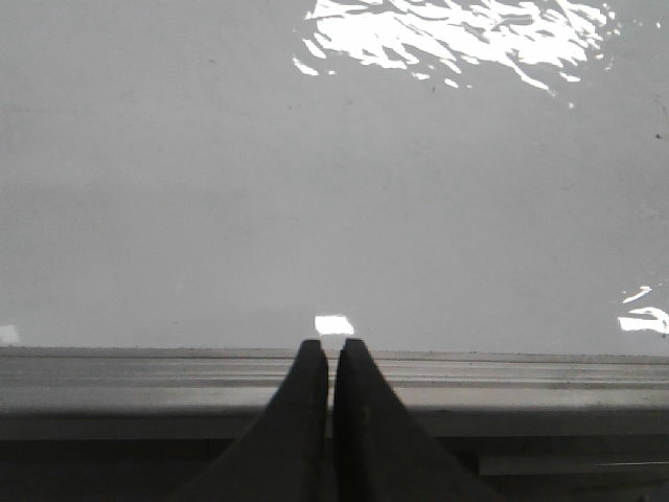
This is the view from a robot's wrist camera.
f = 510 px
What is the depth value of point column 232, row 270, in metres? 0.165 metres
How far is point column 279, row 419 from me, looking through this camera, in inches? 3.1 inches
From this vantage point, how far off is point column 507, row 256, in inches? 7.1 inches
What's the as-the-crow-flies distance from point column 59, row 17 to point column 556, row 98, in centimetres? 17.1 centimetres
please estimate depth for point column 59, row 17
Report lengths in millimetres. 163 millimetres
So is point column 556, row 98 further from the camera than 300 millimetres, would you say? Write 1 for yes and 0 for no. 0
